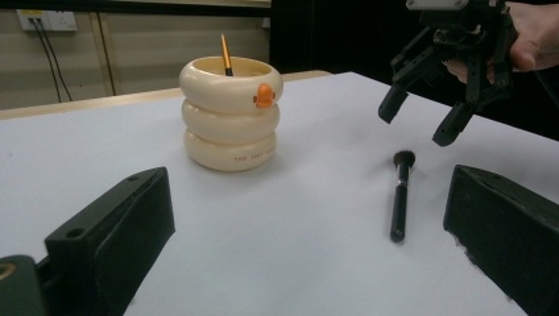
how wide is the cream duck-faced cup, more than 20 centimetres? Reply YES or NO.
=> NO.
